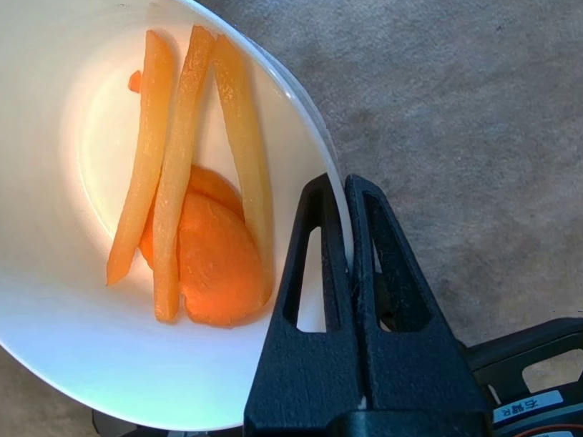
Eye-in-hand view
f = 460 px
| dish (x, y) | (24, 232) |
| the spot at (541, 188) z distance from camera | 70.4 cm |
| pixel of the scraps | (197, 217) |
